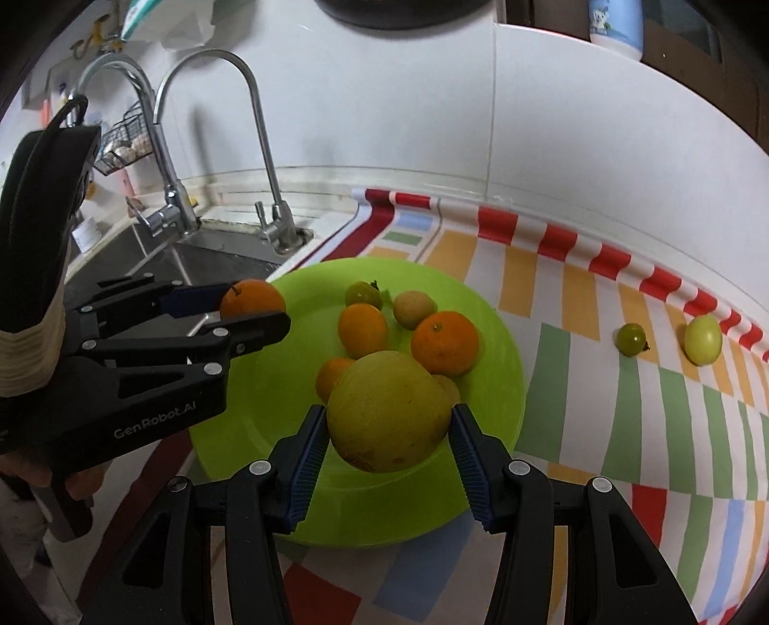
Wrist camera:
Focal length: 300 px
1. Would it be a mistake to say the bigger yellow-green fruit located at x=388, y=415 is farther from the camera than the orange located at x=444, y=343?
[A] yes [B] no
A
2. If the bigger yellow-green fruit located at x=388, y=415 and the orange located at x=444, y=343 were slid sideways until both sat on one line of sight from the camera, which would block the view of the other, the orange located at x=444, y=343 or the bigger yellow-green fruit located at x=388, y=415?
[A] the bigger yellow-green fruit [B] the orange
A
